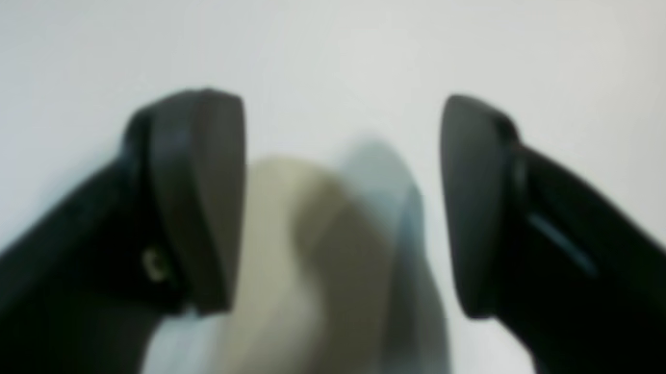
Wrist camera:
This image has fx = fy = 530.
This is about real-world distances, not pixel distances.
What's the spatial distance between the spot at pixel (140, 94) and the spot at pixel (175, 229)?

0.065 m

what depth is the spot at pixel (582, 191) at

0.076 m

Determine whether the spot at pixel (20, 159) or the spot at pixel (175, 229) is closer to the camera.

the spot at pixel (175, 229)

